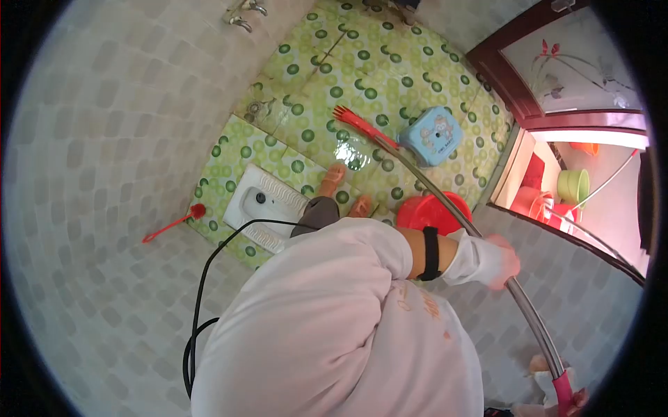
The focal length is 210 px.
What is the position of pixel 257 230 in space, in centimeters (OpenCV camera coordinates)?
(-45.4, 17.8, 129.2)

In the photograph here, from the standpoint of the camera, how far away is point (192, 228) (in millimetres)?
1262

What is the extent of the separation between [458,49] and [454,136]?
69.9 cm

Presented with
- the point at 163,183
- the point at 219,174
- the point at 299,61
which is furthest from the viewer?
the point at 219,174

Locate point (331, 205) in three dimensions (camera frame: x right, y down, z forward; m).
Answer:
(0.009, 0.011, 0.765)

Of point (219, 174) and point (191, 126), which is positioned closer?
point (191, 126)

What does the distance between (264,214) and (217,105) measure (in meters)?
0.748

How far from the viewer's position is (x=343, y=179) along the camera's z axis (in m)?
1.163

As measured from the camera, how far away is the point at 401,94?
1.088m

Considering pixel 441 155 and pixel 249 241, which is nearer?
pixel 441 155

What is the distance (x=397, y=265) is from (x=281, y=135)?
109.2 cm

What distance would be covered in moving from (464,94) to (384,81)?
0.556m

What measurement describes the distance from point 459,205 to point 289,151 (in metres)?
0.942

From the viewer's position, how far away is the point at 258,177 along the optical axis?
121.4 centimetres

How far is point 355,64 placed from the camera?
3.460 feet

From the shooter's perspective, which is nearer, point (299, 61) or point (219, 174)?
point (299, 61)

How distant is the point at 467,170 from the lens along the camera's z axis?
114.1 cm

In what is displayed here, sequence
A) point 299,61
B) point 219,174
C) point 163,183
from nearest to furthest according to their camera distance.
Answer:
point 163,183
point 299,61
point 219,174

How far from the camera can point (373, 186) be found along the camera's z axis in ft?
3.925

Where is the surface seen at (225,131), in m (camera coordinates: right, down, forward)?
(-0.641, -0.437, 1.154)

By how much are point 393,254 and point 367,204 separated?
958mm

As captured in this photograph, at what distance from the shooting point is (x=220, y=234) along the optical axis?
4.247 ft

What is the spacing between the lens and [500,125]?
3.471ft
